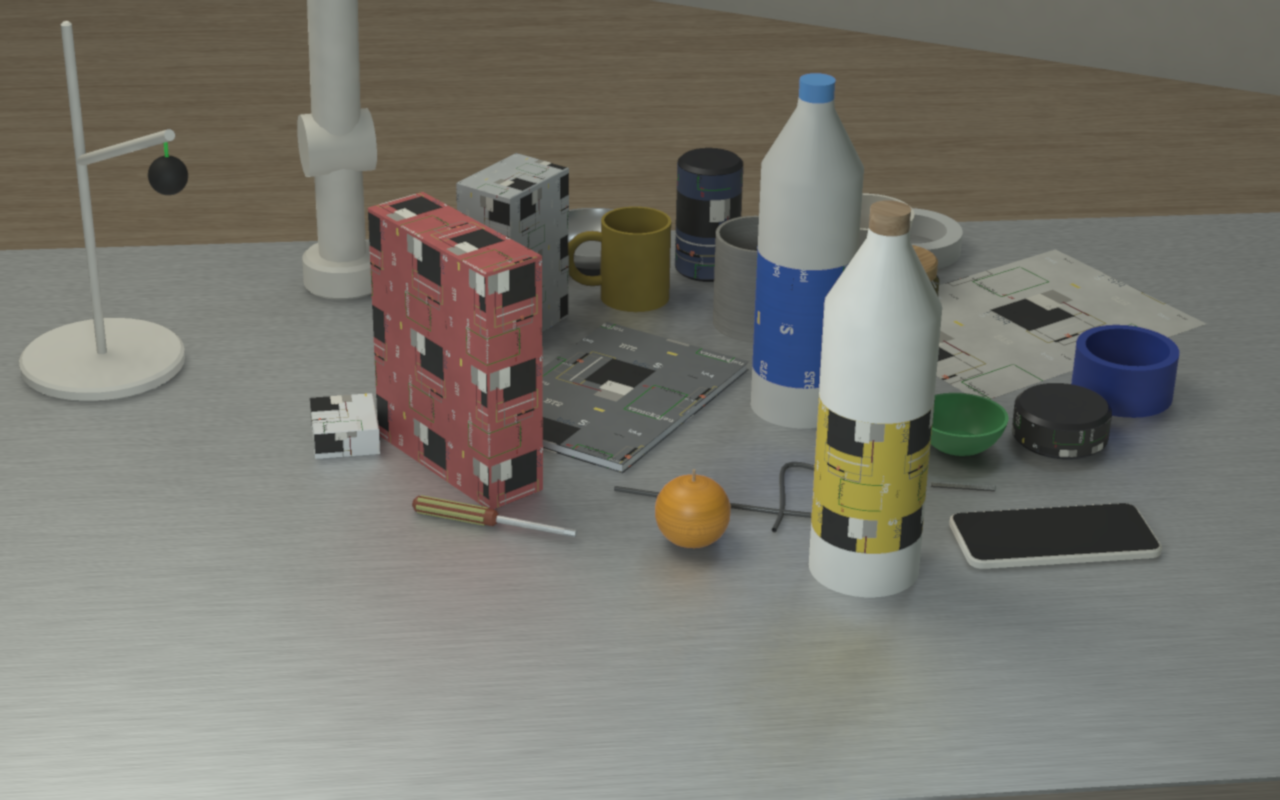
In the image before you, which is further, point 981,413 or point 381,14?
point 381,14

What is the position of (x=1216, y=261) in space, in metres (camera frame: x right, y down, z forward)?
(0.598, -0.144, 2.317)

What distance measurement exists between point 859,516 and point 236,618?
48.3cm

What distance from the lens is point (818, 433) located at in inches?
67.68

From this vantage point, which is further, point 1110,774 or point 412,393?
point 412,393

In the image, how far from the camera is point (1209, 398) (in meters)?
2.048

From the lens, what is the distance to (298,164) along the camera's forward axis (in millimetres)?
4608

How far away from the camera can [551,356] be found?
6.895ft

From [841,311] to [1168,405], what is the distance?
1.663ft

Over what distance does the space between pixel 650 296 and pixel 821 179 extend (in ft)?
1.147

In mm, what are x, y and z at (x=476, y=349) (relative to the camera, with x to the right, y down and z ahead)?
(-131, -41, 1791)

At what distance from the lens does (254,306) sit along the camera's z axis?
218.6 cm

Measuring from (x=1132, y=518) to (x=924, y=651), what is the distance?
0.874ft

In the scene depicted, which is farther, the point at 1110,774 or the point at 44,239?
the point at 44,239

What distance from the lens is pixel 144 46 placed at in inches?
206.01

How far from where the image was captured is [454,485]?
6.178 feet

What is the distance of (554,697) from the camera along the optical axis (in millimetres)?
1622
